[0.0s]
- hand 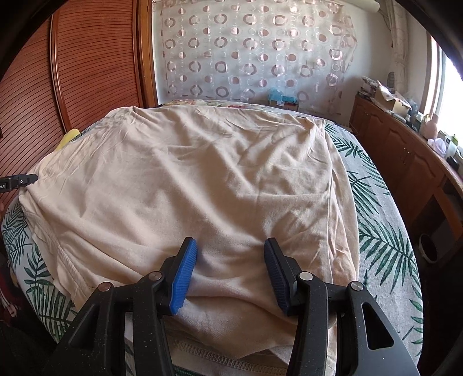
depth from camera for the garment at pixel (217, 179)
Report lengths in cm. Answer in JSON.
{"estimate_cm": 16.9}

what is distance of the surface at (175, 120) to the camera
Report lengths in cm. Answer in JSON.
{"estimate_cm": 28.3}

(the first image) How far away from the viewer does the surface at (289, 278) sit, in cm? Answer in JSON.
{"estimate_cm": 7.4}

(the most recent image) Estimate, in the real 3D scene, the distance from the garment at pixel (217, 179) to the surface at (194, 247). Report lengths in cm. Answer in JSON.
{"estimate_cm": 7.6}

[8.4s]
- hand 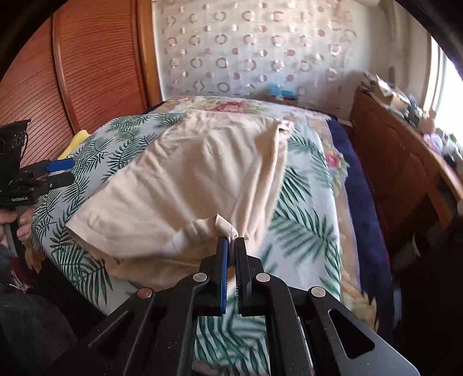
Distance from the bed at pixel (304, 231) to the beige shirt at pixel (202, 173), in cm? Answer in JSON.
{"estimate_cm": 14.8}

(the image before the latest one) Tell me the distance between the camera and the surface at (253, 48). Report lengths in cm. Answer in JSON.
{"estimate_cm": 135.9}

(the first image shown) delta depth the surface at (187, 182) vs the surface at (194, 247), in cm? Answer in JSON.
{"estimate_cm": 5.6}

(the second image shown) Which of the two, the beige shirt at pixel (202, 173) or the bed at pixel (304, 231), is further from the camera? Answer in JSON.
{"estimate": "beige shirt"}

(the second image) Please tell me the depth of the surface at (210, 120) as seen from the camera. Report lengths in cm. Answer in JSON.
{"estimate_cm": 36.3}

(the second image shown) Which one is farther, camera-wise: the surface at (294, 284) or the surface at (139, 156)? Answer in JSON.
{"estimate": "surface at (139, 156)"}

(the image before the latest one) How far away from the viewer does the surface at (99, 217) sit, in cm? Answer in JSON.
{"estimate_cm": 13.2}

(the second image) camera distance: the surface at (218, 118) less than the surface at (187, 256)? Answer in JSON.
{"estimate": false}

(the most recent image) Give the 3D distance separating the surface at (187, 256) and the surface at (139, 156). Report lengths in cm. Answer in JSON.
{"estimate_cm": 23.4}

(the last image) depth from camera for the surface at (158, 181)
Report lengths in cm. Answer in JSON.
{"estimate_cm": 24.1}

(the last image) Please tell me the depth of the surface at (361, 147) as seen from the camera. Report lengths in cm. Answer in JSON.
{"estimate_cm": 134.6}

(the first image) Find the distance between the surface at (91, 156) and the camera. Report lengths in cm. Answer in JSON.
{"estimate_cm": 21.9}

